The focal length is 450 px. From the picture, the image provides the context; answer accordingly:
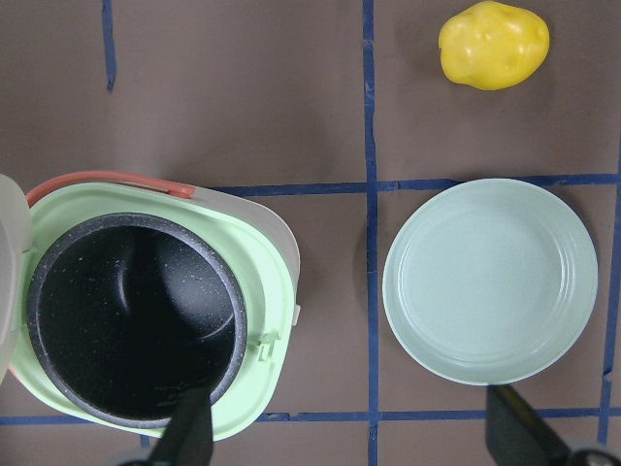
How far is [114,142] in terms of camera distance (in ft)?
1.43

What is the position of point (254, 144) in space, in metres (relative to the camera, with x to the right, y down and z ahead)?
(-0.059, -0.083, 0.431)

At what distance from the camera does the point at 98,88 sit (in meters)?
0.43

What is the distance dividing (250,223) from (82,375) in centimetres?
14.9

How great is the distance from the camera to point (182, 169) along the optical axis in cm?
43.7

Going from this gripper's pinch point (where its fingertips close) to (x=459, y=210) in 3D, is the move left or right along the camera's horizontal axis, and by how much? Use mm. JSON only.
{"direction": "right", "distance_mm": 123}

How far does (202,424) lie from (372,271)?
1.064ft

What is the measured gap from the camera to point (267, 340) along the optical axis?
0.27 meters

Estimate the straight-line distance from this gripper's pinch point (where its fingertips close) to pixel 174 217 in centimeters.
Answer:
15.9

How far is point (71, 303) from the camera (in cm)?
30.5

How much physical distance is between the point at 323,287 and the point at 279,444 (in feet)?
0.58

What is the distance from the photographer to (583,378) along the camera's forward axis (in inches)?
17.89

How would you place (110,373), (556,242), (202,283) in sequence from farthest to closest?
(556,242) → (202,283) → (110,373)

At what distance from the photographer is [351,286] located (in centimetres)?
44.9

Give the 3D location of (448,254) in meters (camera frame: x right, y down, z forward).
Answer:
(0.127, 0.024, 0.429)

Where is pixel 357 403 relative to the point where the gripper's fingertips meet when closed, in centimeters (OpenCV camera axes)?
(3.2, 12.0, 30.7)

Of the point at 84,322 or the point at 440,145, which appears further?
the point at 440,145

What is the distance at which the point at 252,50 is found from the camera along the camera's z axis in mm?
418

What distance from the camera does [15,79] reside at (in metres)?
0.43

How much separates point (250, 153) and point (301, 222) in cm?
8.2

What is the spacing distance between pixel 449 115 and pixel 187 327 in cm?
30.9

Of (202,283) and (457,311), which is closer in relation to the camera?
(202,283)

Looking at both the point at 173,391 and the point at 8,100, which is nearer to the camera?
the point at 173,391

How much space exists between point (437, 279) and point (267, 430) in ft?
0.79

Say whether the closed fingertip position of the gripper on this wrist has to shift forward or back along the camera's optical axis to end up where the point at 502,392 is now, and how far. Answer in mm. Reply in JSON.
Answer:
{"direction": "back", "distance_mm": 21}

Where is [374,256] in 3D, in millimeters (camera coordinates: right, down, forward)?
(57, 26, 443)

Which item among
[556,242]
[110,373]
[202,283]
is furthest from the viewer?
[556,242]
